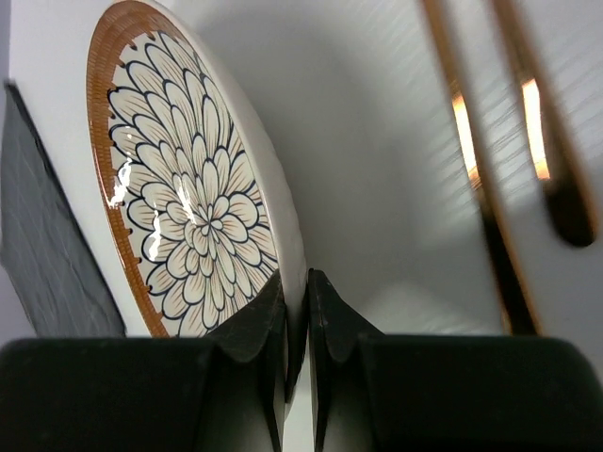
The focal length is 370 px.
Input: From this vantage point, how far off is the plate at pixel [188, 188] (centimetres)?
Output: approximately 20.7cm
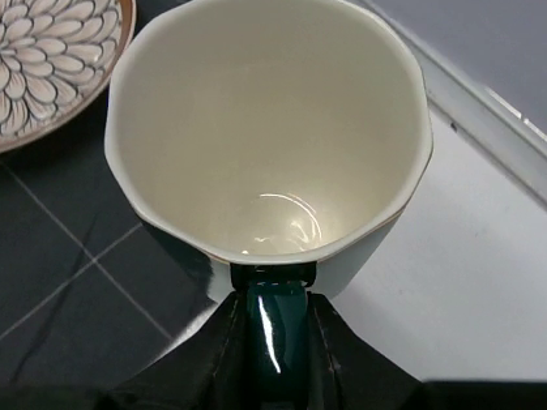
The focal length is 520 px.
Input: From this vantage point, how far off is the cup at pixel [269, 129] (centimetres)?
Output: approximately 17.4cm
